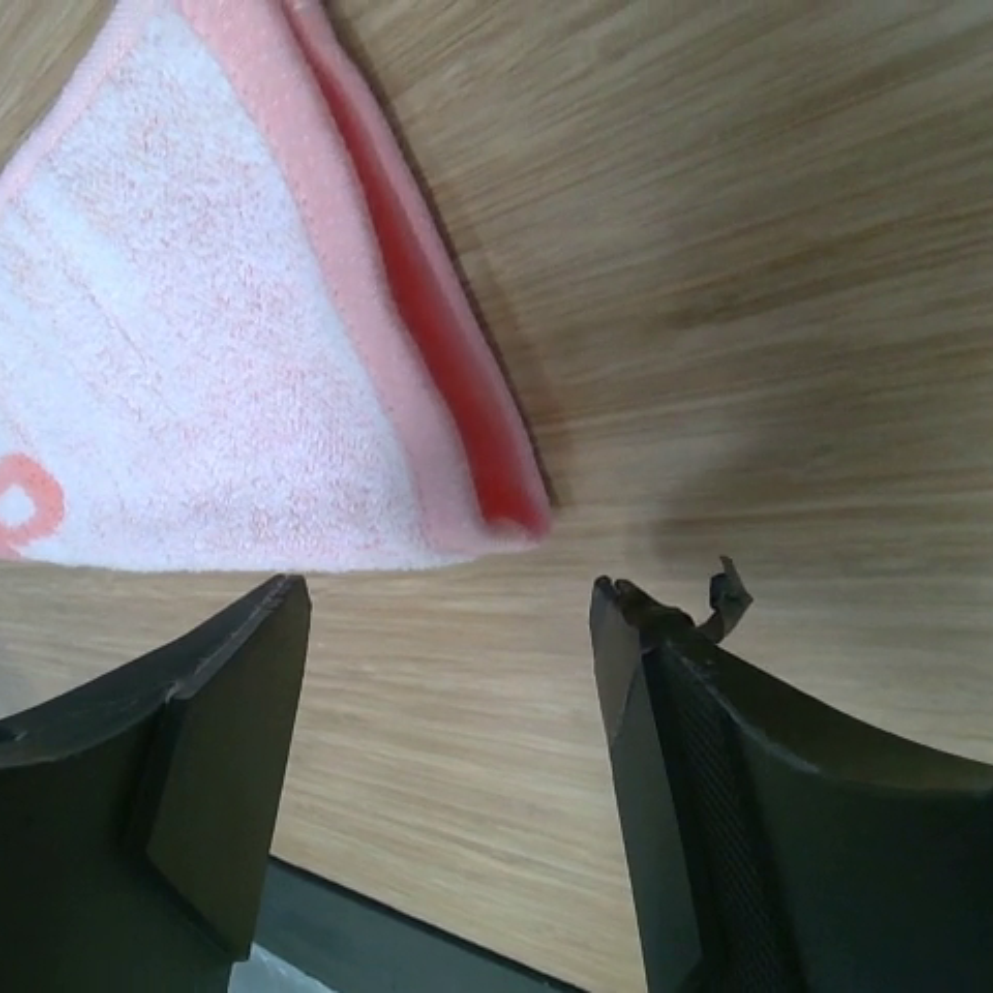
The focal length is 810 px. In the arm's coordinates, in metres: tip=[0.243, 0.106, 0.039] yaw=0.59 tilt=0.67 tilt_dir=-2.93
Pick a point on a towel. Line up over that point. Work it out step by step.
Towel: at (185, 346)
Spot straight below the gripper: (495, 549)
Gap right in the image ≈ -0.092 m
Gap up in the image ≈ 0.015 m
Image right, in the arm's axes = (cos(yaw), sin(yaw)) = (cos(0.59), sin(0.59)) = (0.831, 0.556)
Image up, in the arm's axes = (-sin(yaw), cos(yaw)) = (-0.556, 0.831)
Move = gap right × image right + gap up × image up = -0.092 × (0.831, 0.556) + 0.015 × (-0.556, 0.831) = (-0.085, -0.039) m
New position = tip + move = (0.243, 0.106) + (-0.085, -0.039) = (0.158, 0.067) m
Distance to move = √((-0.085)² + (-0.039)²) = 0.094 m
Lined up already (within 0.02 m)? 0.094 ≥ 0.02, so no
